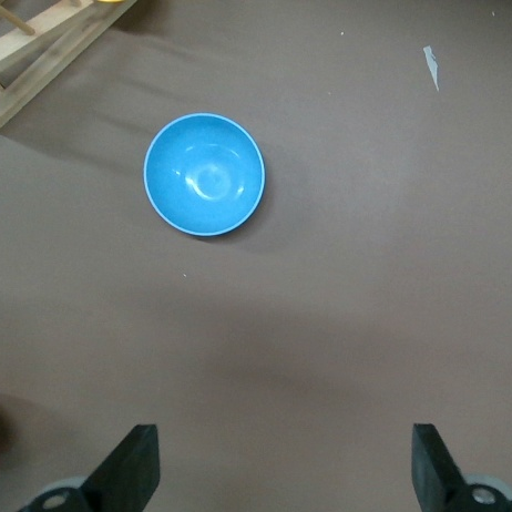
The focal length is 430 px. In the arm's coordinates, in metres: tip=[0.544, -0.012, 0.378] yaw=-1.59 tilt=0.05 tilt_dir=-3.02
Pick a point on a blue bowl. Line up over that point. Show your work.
Blue bowl: pixel (203, 171)
Where the gripper would land: (304, 279)
Offset right in the image ≈ -0.117 m
Offset up in the image ≈ 0.136 m
Image right, in the arm's axes = (cos(yaw), sin(yaw)) = (cos(-1.59), sin(-1.59)) = (-0.019, -1.000)
Image up, in the arm's axes = (-sin(yaw), cos(yaw)) = (1.000, -0.019)
Move = offset right * image right + offset up * image up = -0.117 * (-0.019, -1.000) + 0.136 * (1.000, -0.019) = (0.138, 0.114) m
Goal = tip + move = (0.544, -0.012) + (0.138, 0.114) = (0.682, 0.102) m
Distance to move = sqrt(0.138^2 + 0.114^2) = 0.179 m
Already lined up (within 0.02 m)? 0.179 >= 0.02, so no
